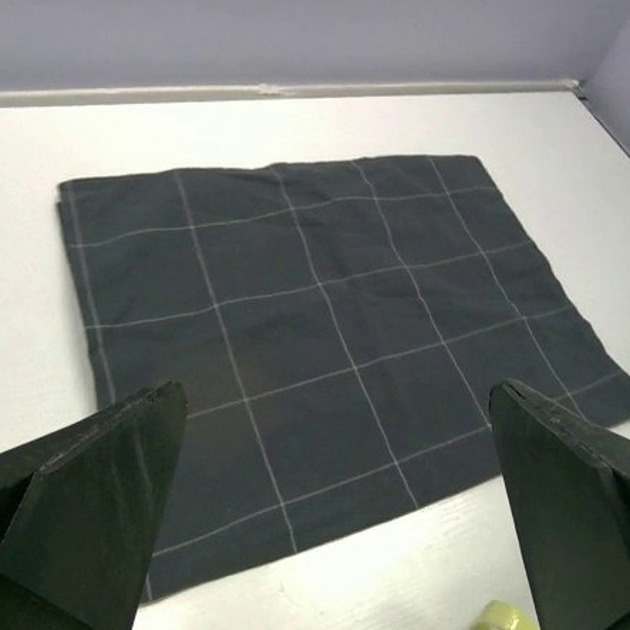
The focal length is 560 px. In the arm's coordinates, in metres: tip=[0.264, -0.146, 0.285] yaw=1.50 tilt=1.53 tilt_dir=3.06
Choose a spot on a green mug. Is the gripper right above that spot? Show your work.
Green mug: at (502, 617)
Where the gripper would land: (244, 592)
Gap right in the picture ≈ 0.138 m
Gap up in the picture ≈ -0.023 m
Picture right, in the arm's axes = (cos(yaw), sin(yaw)) = (cos(1.50), sin(1.50)) = (0.071, 0.997)
Picture up, in the arm's axes = (-sin(yaw), cos(yaw)) = (-0.997, 0.071)
Move = gap right · picture right + gap up · picture up = 0.138 · (0.071, 0.997) + (-0.023) · (-0.997, 0.071) = (0.033, 0.136) m
Target = tip + move = (0.264, -0.146) + (0.033, 0.136) = (0.297, -0.010) m
Distance to move = √(0.033² + 0.136²) = 0.140 m
Lined up (within 0.02 m)? 0.140 ≥ 0.02, so no
